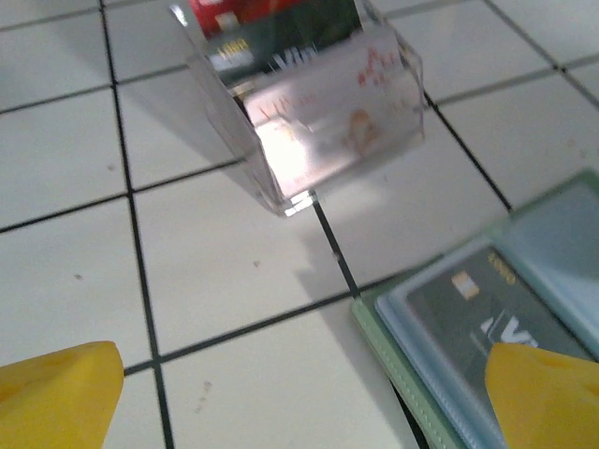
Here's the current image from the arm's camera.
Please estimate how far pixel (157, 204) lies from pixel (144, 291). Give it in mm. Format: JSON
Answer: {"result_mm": 52}
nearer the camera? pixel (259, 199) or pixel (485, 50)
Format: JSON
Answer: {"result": "pixel (259, 199)"}
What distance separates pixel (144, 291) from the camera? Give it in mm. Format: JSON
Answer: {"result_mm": 188}
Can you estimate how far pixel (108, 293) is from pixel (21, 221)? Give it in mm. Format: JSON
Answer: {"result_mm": 76}
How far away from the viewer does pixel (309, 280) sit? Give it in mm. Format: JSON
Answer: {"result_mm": 188}
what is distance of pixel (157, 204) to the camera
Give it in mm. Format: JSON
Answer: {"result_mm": 213}
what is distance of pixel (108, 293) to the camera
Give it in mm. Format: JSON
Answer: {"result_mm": 188}
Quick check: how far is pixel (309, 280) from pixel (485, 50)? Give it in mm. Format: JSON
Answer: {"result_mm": 220}
